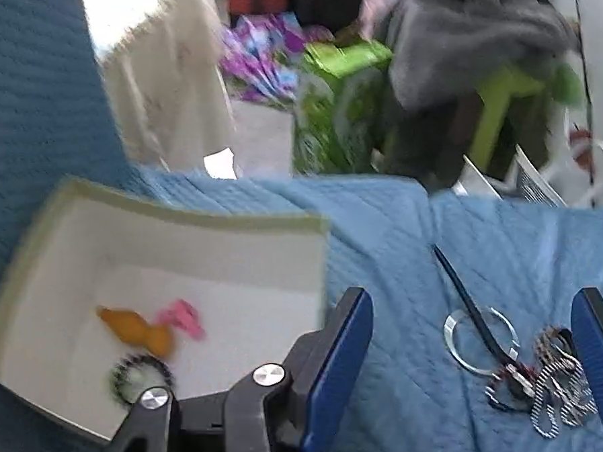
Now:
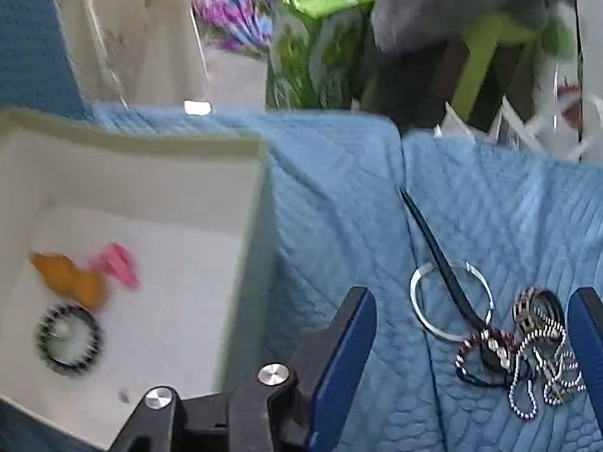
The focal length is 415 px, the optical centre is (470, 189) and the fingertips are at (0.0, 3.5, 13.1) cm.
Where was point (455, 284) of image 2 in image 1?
[484, 327]
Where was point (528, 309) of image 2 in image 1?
[547, 346]
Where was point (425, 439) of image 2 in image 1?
out of view
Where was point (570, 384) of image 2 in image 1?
[585, 408]
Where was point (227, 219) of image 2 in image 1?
[281, 277]
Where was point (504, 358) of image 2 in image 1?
[528, 388]
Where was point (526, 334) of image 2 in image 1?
[545, 366]
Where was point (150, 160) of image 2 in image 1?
[212, 230]
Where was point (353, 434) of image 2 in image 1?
out of view
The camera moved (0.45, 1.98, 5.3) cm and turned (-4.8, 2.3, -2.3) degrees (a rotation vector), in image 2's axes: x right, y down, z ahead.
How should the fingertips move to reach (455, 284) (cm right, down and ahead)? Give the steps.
Same point in image 1: (484, 327)
Lens distortion: small
With the camera's turn undone = (484, 327) rotated by (4.8, -2.3, 2.3) degrees = (462, 289)
Disparity in x = 462 - 455 = 7 px, too small to triangulate
Depth by eye ≈ 30.5 cm
Right of the camera = (x - centre x) × depth / focal length = (455 - 470) × 30.5 / 415 = -1.1 cm
Down from the camera = (y - centre y) × depth / focal length = (284 - 189) × 30.5 / 415 = 7.0 cm
From the fingertips = (right, down, depth) - fingertips = (-1.1, 7.0, 30.5) - (0.0, 3.5, 13.1) = (-1.1, 3.5, 17.4) cm
Is that point where the fingertips would close? no
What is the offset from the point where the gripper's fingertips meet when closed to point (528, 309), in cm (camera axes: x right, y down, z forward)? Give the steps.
Same point in image 1: (547, 346)
Lens distortion: small
With the camera's turn undone = (547, 346) rotated by (4.8, -2.3, 2.3) degrees = (523, 309)
Disparity in x = 523 - 528 = -5 px, too small to triangulate
Depth by eye ≈ 30.4 cm
Right of the camera ≈ 4.3 cm
Down from the camera ≈ 9.1 cm
From the fingertips = (right, down, depth) - fingertips = (4.3, 9.1, 30.4) - (0.0, 3.5, 13.1) = (4.3, 5.6, 17.3) cm
Is that point where the fingertips would close? no
